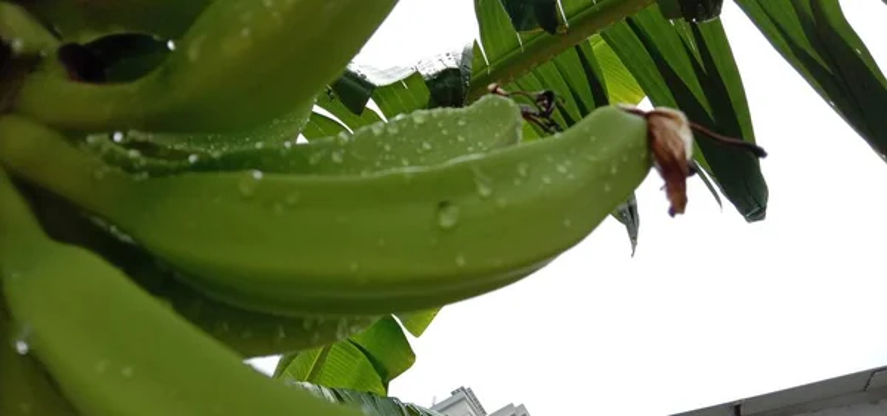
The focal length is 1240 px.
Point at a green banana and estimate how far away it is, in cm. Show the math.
Location: (340, 148)
Edges: (86, 145), (521, 125)
Span in the image = √((521 - 86)² + (145 - 125)²) = 435 px
Physical span ≈ 13.5 cm
Distance = focal length × physical span / span in the image = 1240 × 13.5 / 435 = 38.5 cm
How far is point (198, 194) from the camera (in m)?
0.35
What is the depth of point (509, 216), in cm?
34.5
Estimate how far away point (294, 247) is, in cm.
34.2
